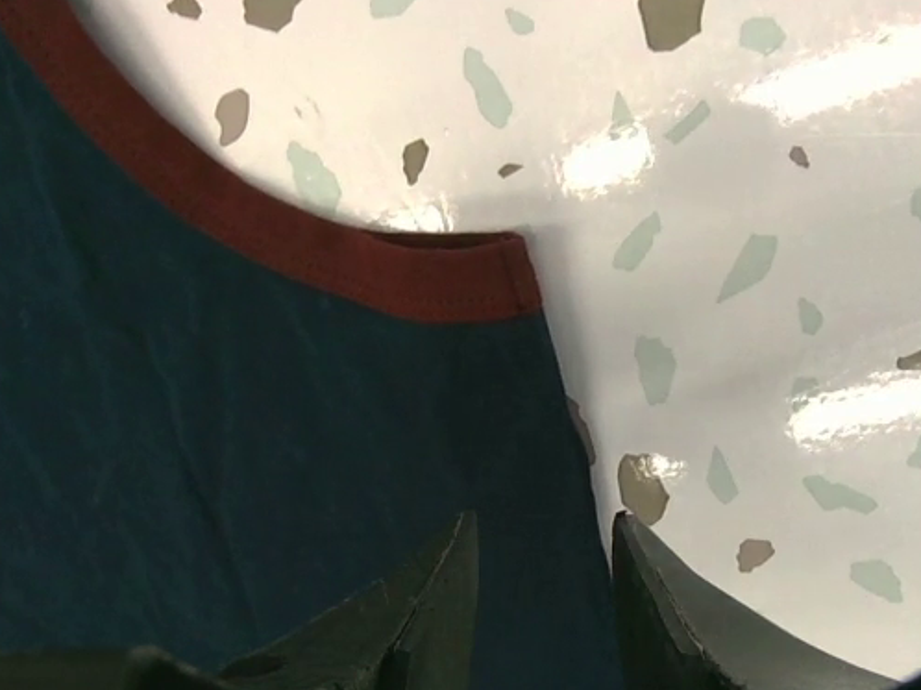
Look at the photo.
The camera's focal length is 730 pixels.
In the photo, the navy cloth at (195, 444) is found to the left of the gripper.
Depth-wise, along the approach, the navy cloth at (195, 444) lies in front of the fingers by 5 cm.
